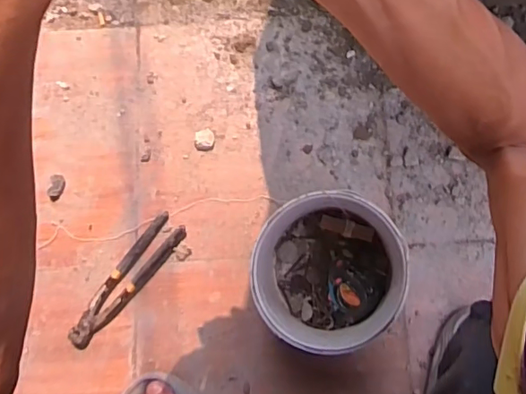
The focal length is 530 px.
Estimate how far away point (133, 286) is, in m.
0.769
